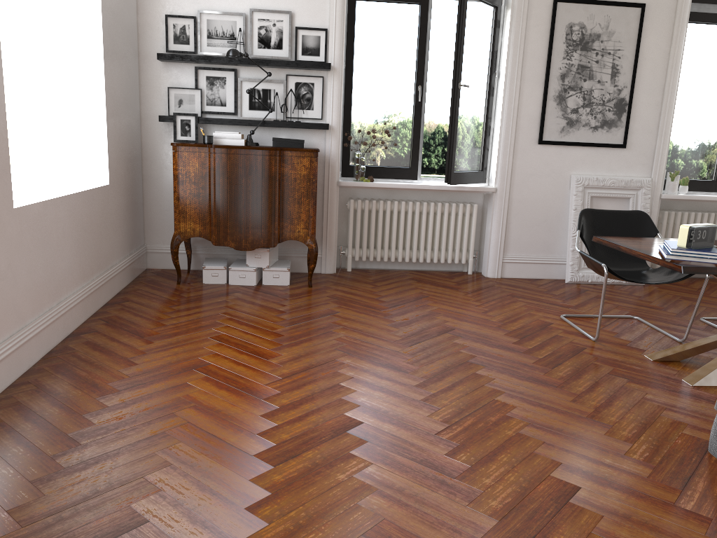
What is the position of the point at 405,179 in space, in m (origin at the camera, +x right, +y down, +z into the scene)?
(0.48, -1.04, 6.26)

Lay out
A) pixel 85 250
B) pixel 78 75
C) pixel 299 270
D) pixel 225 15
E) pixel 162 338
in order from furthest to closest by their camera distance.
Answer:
1. pixel 299 270
2. pixel 225 15
3. pixel 78 75
4. pixel 85 250
5. pixel 162 338

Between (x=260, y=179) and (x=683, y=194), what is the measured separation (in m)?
4.30

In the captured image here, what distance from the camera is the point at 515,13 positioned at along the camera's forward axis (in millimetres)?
5716

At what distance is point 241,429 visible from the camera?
2817mm

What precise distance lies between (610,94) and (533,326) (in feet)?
9.02

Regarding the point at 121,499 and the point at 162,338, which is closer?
the point at 121,499

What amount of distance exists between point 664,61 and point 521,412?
4478 mm

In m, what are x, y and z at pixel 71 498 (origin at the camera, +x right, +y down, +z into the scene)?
(-1.03, 0.78, 2.24)

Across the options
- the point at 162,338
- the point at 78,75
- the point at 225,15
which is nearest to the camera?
the point at 162,338

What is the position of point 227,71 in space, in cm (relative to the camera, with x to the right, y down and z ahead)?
(-119, -190, 560)

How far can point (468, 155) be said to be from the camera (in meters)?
5.97

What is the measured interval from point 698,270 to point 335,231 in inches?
138

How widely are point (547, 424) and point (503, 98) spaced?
382 cm

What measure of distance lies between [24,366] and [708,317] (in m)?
4.96

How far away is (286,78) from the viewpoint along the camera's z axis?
223 inches

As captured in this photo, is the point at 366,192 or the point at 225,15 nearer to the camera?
the point at 225,15

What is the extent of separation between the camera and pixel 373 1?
19.3 feet

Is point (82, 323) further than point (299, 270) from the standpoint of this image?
No

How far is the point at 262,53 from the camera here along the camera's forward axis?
559 cm

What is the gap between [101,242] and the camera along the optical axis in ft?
15.3

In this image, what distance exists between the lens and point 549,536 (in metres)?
2.15

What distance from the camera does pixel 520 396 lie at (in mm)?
3344
